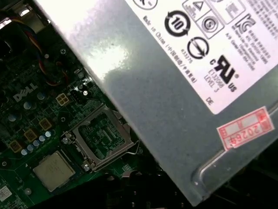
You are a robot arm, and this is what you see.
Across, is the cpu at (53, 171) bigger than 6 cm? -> No.
